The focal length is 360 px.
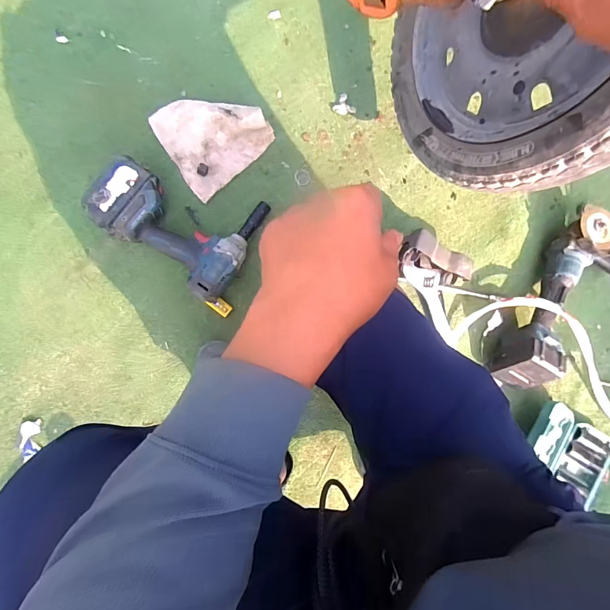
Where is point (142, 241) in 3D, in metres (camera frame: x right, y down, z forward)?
(-0.277, -0.109, 0.616)

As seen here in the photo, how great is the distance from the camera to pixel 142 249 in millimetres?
653

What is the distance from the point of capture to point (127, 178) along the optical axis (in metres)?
0.587

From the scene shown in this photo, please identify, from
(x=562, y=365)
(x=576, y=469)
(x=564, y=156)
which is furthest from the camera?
(x=576, y=469)

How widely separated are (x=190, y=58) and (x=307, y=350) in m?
0.745

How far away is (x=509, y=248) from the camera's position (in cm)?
76.3

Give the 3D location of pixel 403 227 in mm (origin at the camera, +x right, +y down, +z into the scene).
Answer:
(200, -157, 729)

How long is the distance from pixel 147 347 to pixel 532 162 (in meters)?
0.660

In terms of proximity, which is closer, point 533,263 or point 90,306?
point 90,306

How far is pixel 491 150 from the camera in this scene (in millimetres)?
466

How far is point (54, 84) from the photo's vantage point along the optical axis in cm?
66.5

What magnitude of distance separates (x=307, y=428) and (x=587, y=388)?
1.995 feet

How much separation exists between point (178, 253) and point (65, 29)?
19.35 inches

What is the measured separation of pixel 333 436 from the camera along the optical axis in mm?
708

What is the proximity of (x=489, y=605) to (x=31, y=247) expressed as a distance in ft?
2.608

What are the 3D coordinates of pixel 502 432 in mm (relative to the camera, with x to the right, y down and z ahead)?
(233, 149, 424)

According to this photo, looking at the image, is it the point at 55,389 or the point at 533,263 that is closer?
the point at 55,389

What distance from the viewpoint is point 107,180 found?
0.578 m

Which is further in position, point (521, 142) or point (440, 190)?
point (440, 190)

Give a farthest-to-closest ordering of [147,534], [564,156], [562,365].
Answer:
[562,365], [564,156], [147,534]

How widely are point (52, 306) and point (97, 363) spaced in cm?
13.3

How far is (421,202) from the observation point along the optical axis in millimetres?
744

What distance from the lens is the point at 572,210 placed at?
804mm
